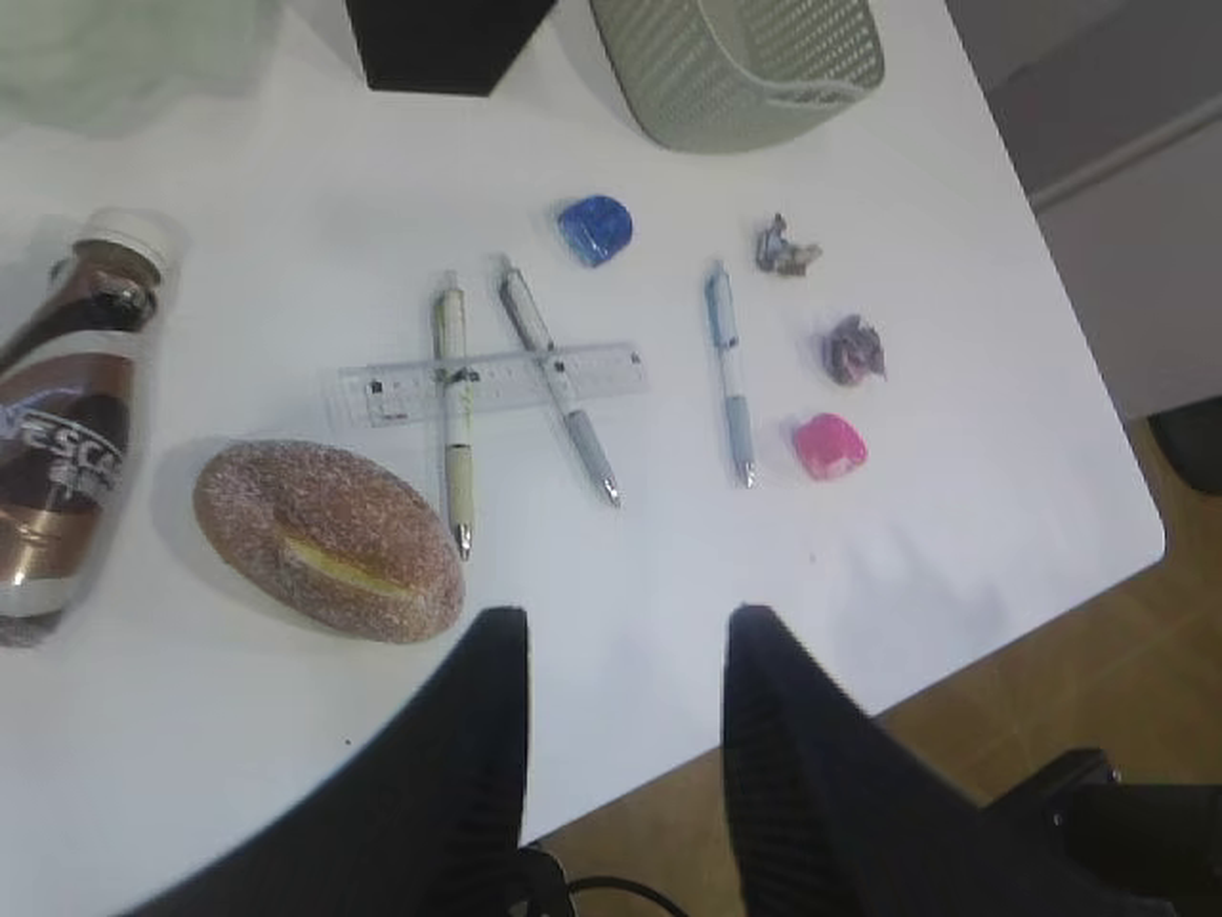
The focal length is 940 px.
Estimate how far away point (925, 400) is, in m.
0.663
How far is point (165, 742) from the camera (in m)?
0.358
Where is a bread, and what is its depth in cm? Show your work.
Location: (312, 520)
Edges: (204, 470), (462, 599)
Span in pixels = sqrt((462 - 204)^2 + (599 - 470)^2) = 288 px
Real span ≈ 11.3 cm
Depth = focal length * real span / span in pixels = 940 * 11.3 / 288 = 36.9 cm
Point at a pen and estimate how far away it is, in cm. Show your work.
Location: (722, 323)
Edges: (715, 270), (747, 486)
Span in pixels = sqrt((747 - 715)^2 + (486 - 270)^2) = 218 px
Real span ≈ 13.5 cm
Depth = focal length * real span / span in pixels = 940 * 13.5 / 218 = 58.2 cm
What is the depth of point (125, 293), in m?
0.355
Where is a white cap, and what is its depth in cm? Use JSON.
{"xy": [138, 230], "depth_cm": 36.8}
